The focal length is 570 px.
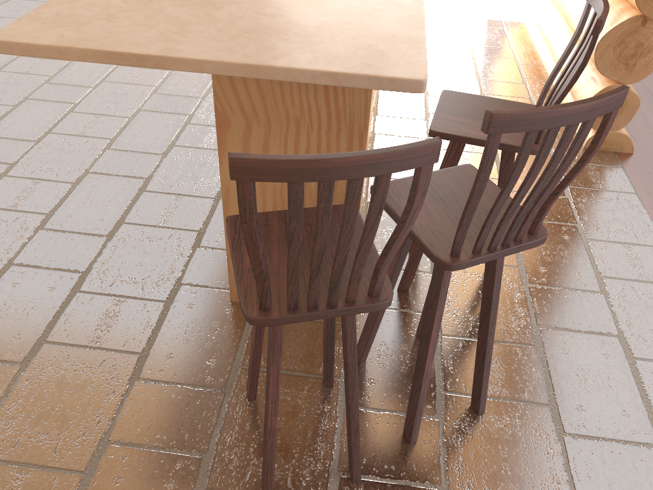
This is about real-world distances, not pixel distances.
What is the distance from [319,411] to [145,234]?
136 cm

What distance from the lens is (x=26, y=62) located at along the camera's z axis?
176 inches

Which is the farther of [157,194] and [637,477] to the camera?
[157,194]

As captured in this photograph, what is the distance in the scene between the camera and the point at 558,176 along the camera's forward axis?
4.68 ft

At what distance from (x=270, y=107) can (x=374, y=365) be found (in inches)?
43.6

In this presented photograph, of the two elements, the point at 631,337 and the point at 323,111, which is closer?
the point at 323,111

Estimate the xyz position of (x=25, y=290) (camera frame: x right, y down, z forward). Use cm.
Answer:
(-136, 21, 255)

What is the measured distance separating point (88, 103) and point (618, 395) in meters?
3.68

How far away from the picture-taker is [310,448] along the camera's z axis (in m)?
2.02

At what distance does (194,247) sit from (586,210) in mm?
2203

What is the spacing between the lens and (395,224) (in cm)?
306

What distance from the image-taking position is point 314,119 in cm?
194

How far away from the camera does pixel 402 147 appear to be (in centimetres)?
105

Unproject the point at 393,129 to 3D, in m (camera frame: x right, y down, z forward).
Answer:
(0.46, -0.80, 3.90)

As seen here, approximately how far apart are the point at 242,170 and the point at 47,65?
4.18 meters

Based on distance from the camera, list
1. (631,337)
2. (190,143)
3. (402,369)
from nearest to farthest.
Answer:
(402,369) → (631,337) → (190,143)

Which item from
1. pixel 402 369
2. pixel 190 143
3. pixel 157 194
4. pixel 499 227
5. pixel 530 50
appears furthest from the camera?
pixel 530 50

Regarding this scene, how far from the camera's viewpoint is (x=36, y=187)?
3.16m

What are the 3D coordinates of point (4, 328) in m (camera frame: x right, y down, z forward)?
(-1.35, 0.35, 2.37)

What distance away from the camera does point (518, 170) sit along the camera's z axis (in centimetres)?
132

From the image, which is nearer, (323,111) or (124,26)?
(124,26)

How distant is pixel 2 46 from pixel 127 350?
4.09 feet

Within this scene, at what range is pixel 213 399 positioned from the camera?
215 cm
